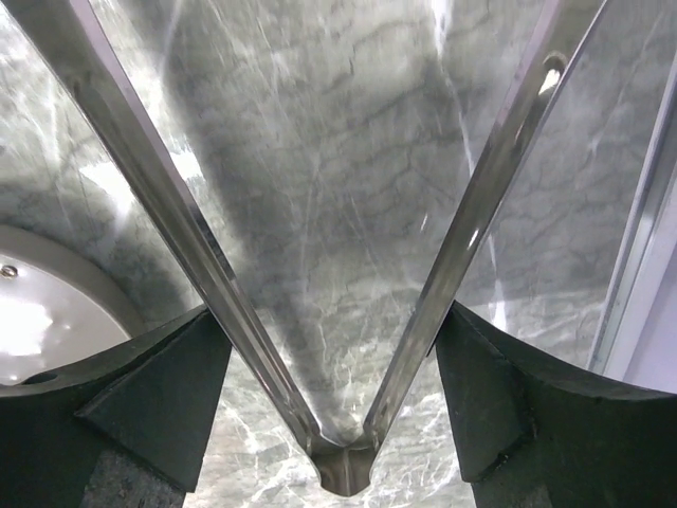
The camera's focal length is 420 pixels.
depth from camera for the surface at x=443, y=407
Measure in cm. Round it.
Depth: 19 cm.
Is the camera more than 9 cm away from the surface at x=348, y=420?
yes
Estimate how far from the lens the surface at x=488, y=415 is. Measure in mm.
Around 93 mm.
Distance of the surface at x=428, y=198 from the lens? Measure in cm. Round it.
It's roughly 13 cm from the lens.
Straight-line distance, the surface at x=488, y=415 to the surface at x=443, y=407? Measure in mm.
My estimate is 104 mm.
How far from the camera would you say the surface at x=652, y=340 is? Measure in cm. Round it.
Around 18 cm.
